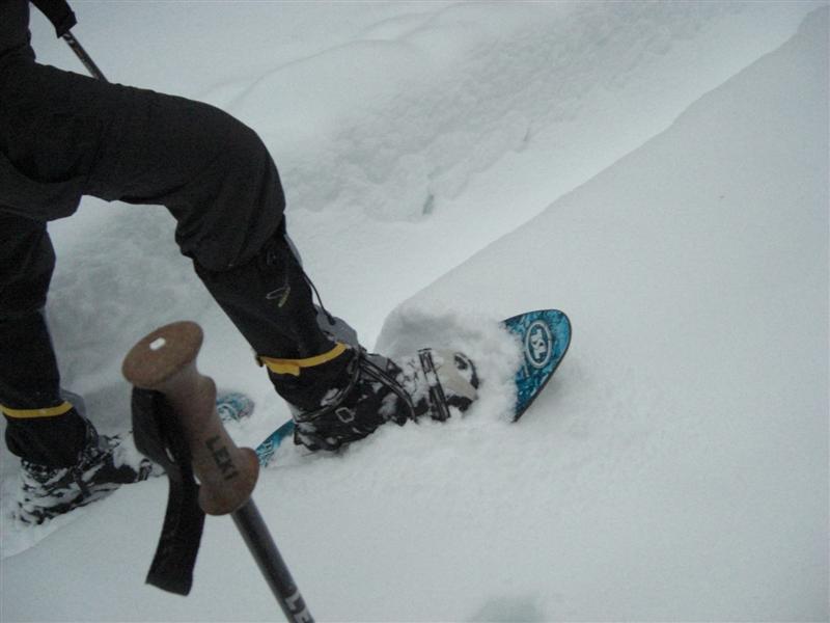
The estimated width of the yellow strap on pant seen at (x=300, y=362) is 2.0 cm.
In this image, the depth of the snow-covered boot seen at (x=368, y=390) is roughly 87.7 cm.
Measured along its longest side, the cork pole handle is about 13.9 cm.
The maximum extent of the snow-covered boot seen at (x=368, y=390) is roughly 26.7 cm.
